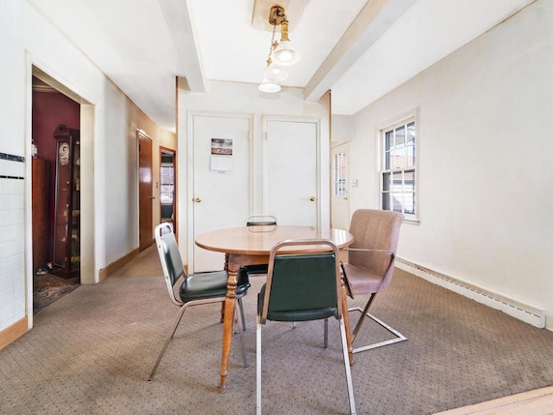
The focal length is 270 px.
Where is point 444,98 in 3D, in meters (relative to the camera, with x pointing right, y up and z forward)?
(1.85, 1.21, 2.88)

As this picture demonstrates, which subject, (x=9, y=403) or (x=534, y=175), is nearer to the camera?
(x=9, y=403)

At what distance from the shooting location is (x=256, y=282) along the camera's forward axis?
319cm

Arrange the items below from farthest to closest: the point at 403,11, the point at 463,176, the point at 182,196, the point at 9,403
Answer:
the point at 182,196
the point at 463,176
the point at 403,11
the point at 9,403

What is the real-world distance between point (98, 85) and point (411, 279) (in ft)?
14.3

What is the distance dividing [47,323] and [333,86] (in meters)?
3.99

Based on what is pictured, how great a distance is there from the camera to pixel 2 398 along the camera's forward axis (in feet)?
4.59

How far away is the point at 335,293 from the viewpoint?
1233mm

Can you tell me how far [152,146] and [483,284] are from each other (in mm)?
5550

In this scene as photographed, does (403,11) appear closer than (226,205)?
Yes

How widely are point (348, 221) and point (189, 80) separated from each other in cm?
358

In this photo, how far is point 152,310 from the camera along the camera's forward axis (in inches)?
95.9

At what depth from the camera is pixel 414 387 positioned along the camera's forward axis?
139 cm

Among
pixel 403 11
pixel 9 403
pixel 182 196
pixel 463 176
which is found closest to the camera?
pixel 9 403

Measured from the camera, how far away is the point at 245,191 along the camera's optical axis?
3.62 metres

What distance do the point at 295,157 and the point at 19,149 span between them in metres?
2.74

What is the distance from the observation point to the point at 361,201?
467cm

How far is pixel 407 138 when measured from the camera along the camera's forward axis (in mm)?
3598

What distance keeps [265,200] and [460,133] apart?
236 cm

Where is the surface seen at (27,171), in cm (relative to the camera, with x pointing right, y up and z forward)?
(-188, 27, 208)

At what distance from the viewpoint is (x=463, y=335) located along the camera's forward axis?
190 centimetres

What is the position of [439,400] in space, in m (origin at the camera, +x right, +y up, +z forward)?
(0.81, -0.96, 1.30)

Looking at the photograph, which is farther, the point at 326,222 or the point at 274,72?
the point at 326,222
